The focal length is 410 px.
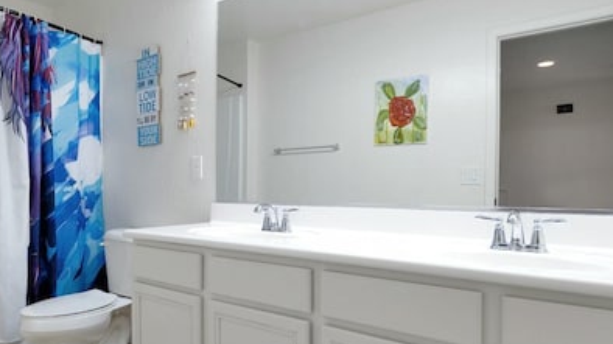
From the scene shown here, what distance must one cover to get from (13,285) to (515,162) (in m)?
2.45

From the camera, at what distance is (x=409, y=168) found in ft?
5.40

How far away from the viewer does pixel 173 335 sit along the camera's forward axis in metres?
1.53

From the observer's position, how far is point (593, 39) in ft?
4.50

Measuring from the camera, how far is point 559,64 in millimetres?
1412

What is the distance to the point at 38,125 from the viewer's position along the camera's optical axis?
220 cm

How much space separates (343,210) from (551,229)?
0.73 m

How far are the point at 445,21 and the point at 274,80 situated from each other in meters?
0.78

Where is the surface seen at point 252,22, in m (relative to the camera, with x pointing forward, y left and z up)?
(2.04, 0.28, 0.75)

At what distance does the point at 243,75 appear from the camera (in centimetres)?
207

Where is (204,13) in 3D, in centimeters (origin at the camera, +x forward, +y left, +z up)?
(218, 56, 86)

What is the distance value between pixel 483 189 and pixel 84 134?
2297 millimetres

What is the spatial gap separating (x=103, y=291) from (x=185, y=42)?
5.04 feet

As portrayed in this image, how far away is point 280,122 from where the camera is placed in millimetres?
1973

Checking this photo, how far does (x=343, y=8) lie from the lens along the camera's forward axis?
5.92 feet

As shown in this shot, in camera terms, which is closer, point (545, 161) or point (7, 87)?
point (545, 161)

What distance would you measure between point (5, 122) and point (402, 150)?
2058mm

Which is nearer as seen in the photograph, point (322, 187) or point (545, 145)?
point (545, 145)

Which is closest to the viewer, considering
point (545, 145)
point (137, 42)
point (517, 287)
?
point (517, 287)

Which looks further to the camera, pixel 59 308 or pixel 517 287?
pixel 59 308

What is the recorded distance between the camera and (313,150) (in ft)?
6.19

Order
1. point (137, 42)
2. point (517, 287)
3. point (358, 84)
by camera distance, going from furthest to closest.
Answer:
point (137, 42), point (358, 84), point (517, 287)

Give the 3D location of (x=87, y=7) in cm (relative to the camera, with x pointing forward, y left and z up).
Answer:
(279, 158, 119)
